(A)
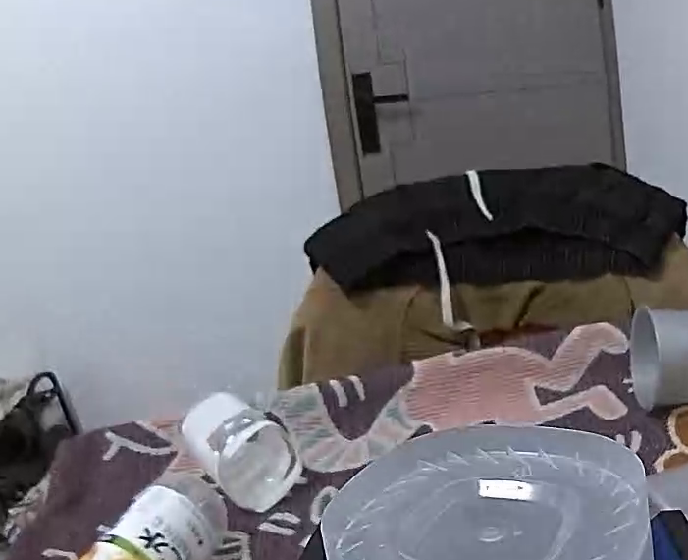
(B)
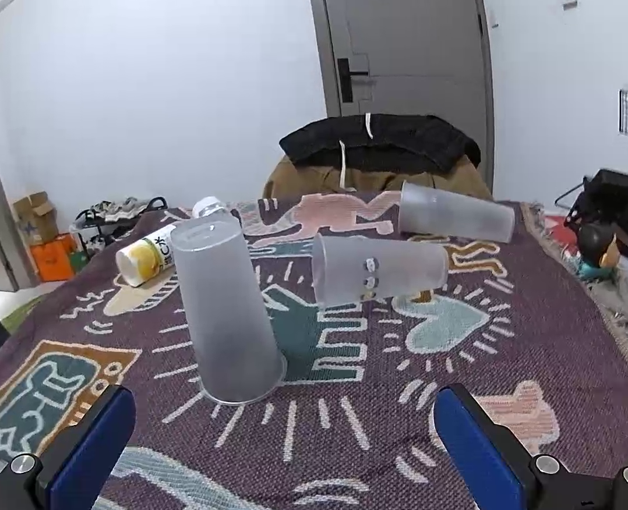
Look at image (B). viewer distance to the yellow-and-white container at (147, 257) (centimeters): 50.2
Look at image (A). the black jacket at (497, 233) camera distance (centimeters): 75.2
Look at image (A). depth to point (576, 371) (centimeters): 51.7
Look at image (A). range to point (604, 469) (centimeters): 9.9
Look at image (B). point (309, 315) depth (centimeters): 40.8
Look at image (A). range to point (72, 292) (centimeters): 179.7
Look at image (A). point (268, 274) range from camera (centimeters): 181.7
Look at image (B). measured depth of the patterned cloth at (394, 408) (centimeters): 27.3
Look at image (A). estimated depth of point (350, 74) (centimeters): 168.0
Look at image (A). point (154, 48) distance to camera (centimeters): 164.0
